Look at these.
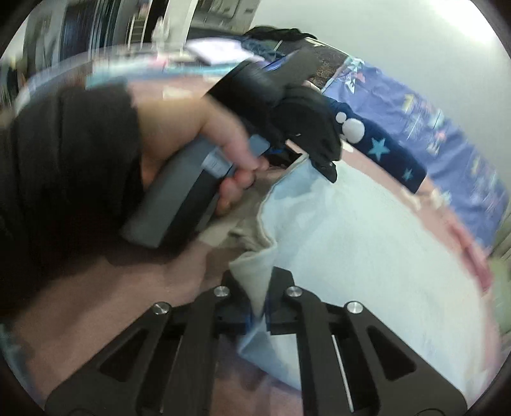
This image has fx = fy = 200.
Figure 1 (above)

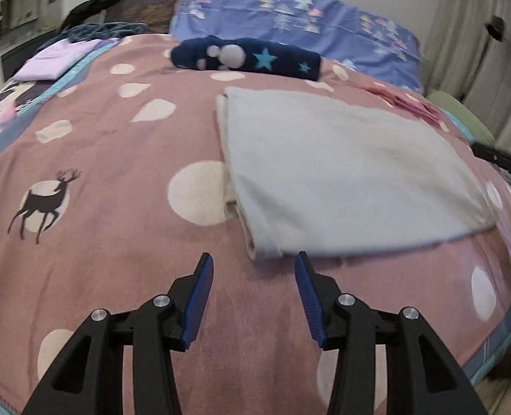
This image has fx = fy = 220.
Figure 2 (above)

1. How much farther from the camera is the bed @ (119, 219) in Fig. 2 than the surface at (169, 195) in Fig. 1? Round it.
5 centimetres
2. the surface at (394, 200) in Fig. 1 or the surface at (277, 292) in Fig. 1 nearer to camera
the surface at (277, 292) in Fig. 1
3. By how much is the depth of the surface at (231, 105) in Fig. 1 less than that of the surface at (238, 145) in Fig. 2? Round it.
9 centimetres
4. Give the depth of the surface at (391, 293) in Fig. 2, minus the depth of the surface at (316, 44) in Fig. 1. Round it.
-78 centimetres
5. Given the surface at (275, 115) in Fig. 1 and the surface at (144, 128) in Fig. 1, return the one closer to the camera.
the surface at (144, 128) in Fig. 1
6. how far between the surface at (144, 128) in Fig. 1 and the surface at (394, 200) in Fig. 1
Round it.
32 centimetres
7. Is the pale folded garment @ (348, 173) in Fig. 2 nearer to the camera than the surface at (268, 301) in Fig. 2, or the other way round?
the surface at (268, 301) in Fig. 2
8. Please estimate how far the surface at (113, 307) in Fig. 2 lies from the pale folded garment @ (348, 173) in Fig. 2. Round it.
24 centimetres
